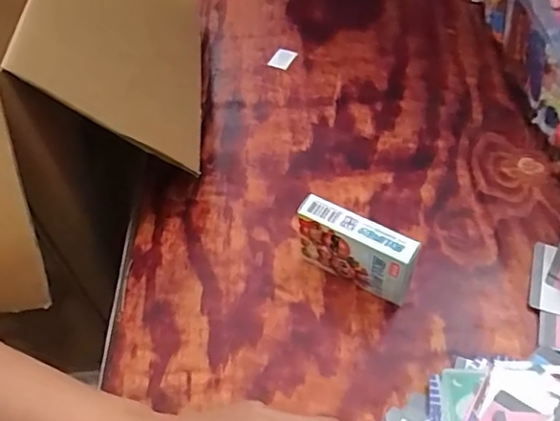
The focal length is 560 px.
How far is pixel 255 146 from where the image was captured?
0.560 meters

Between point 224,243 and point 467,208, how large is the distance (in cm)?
21.8

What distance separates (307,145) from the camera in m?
0.554

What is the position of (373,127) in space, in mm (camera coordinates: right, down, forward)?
(94, -84, 565)

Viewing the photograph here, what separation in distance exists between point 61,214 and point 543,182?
434 millimetres

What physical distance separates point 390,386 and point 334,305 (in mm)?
76

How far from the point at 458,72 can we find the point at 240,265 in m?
0.330

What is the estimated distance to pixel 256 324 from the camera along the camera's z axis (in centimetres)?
43.8

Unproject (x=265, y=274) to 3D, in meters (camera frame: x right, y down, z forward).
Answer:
(-0.012, 0.053, 0.466)

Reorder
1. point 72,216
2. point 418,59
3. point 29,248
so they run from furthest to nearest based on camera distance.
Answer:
point 418,59 > point 72,216 > point 29,248

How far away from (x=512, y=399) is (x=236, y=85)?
0.417m

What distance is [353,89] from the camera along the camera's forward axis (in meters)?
0.605

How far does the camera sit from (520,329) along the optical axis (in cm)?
42.1

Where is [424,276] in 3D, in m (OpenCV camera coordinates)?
(0.117, 0.054, 0.453)

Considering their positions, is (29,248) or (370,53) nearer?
(29,248)

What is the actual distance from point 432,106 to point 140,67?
296 mm

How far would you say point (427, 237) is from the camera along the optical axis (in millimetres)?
477

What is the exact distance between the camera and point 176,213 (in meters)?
0.511

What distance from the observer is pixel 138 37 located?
21.37 inches

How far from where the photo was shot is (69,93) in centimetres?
41.8

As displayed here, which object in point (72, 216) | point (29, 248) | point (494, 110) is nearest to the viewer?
point (29, 248)

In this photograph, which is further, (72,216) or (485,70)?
(485,70)

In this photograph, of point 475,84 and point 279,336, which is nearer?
point 279,336
